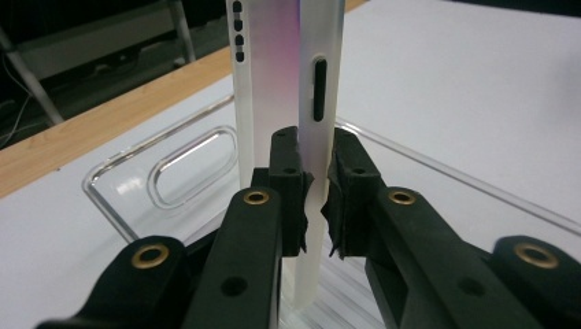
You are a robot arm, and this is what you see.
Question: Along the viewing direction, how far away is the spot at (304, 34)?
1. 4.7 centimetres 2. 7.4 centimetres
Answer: 2

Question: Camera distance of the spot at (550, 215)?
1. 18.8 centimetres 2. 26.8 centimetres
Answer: 1

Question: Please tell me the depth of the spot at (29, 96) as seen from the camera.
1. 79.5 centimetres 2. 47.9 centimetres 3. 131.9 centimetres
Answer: 3

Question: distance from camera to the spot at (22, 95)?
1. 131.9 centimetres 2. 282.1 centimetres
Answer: 1

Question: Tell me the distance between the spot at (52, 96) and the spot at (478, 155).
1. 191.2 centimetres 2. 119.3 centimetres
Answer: 1

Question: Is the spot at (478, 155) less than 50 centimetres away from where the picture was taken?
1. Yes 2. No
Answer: 1

